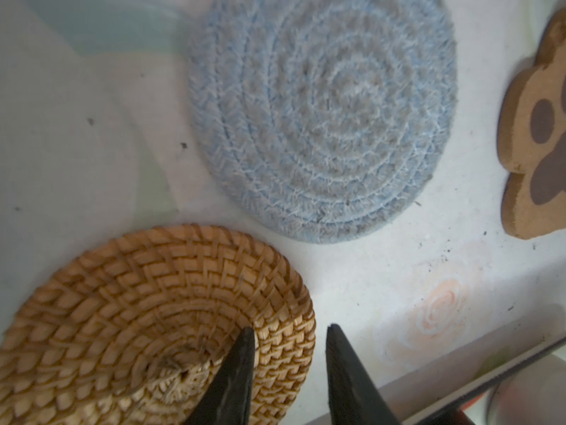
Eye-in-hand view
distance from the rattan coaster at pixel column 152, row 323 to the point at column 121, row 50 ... 3 in
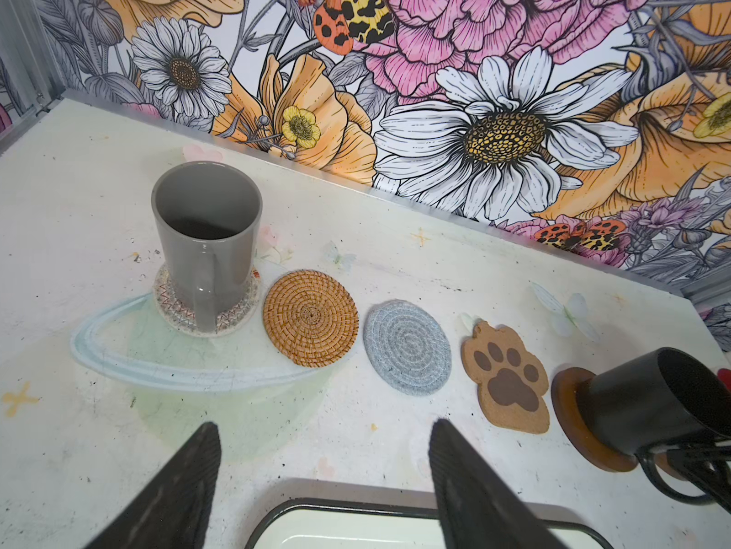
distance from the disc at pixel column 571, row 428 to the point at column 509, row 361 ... 4 in
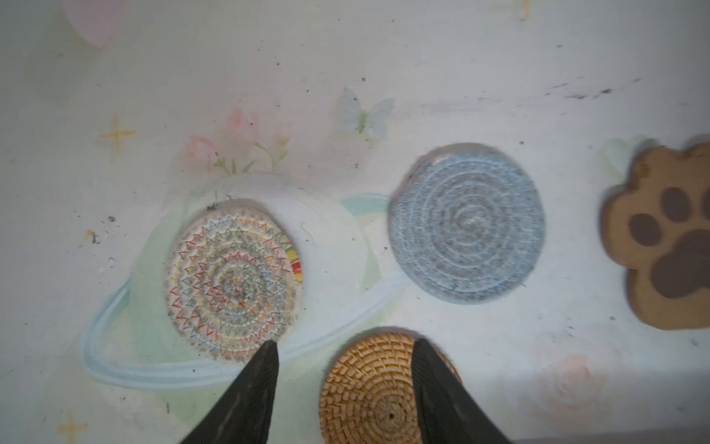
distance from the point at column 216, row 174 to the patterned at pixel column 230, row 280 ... 3 in
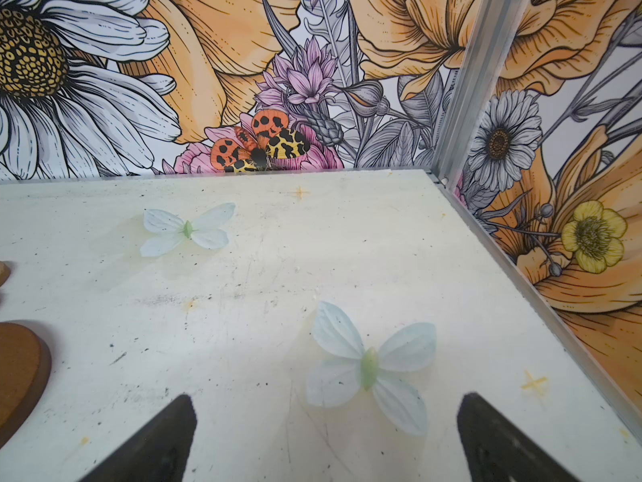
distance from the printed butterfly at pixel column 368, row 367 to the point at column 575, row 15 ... 15 in
